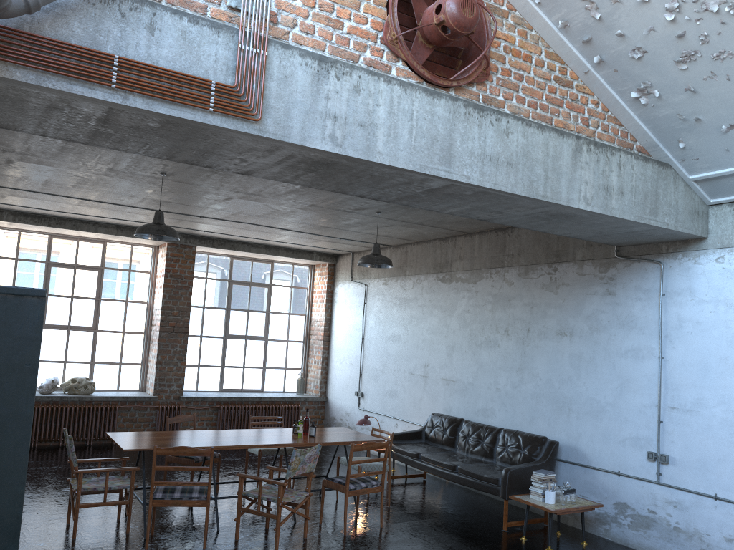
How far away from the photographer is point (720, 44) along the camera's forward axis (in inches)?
197

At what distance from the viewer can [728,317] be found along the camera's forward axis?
644 cm

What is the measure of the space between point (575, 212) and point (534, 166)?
2.45 ft

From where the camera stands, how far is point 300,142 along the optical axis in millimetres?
4284

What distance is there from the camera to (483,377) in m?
9.45

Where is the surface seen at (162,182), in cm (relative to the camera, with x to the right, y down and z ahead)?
(-236, -107, 733)

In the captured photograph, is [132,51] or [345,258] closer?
[132,51]

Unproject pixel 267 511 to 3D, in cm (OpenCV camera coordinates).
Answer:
(-110, 261, 700)

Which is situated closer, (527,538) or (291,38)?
(291,38)

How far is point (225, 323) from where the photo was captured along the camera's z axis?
524 inches

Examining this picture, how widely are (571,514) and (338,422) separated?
19.8 feet

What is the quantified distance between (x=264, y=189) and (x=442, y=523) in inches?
180

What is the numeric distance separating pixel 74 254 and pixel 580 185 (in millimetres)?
9652

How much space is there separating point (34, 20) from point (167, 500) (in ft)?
14.8

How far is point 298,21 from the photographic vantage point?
444 centimetres

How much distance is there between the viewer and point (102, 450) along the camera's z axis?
10.7m

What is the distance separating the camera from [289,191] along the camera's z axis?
310 inches

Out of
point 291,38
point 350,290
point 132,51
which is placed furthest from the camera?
point 350,290

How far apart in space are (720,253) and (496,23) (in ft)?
11.6

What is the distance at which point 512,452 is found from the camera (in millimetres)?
8210

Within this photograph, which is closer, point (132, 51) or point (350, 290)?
point (132, 51)

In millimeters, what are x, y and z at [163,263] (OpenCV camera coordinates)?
(-3899, -212, 12154)

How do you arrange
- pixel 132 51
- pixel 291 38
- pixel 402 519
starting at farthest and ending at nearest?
pixel 402 519 → pixel 291 38 → pixel 132 51
